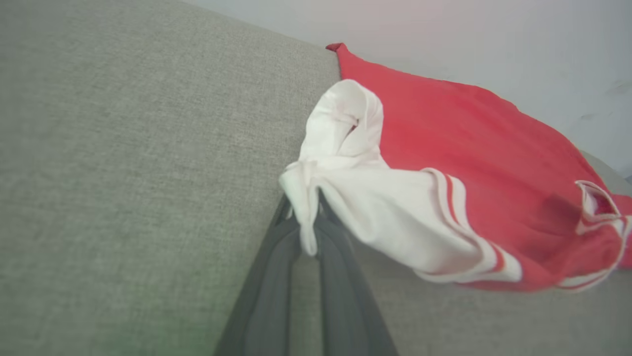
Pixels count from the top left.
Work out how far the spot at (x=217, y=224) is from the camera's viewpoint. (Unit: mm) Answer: 114 mm.
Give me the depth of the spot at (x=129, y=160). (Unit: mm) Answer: 118 mm.
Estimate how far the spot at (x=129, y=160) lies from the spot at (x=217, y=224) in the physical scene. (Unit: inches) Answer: 2.2 in.
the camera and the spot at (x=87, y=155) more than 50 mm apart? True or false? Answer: True.
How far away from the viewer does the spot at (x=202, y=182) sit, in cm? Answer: 12.4 cm.
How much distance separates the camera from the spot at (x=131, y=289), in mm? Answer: 90 mm.
